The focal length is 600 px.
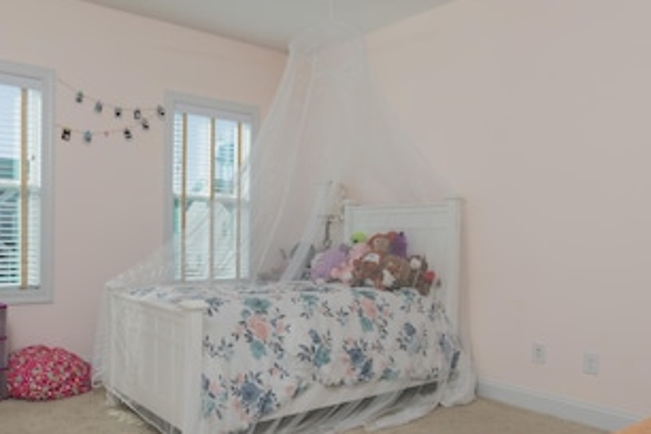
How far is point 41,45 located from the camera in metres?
3.74

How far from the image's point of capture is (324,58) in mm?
3673

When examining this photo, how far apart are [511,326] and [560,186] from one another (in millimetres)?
880

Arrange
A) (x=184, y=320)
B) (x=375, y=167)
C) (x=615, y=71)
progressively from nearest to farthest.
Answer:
(x=184, y=320) < (x=615, y=71) < (x=375, y=167)

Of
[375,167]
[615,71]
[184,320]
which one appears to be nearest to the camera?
[184,320]

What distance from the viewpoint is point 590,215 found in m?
3.37

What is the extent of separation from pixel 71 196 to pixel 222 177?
1.11m

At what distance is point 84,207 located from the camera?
3.90 meters

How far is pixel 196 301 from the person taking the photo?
261 cm

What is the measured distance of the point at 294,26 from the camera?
445cm

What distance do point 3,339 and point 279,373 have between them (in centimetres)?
176

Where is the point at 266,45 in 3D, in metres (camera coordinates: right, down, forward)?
(-0.50, -1.39, 4.91)

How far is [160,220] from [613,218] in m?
2.88

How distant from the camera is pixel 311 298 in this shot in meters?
2.98

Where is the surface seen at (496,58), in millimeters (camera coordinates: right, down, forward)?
(1040, -972, 3842)

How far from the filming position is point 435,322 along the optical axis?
352 centimetres

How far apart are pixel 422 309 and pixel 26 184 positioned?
8.50 feet

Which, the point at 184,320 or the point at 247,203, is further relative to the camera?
the point at 247,203

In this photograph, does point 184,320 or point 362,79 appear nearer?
point 184,320

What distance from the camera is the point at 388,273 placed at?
11.7 ft

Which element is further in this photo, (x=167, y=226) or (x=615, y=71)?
(x=167, y=226)

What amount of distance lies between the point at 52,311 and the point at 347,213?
6.92 feet

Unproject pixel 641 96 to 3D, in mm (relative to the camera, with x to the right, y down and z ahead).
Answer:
(1591, -603, 3215)
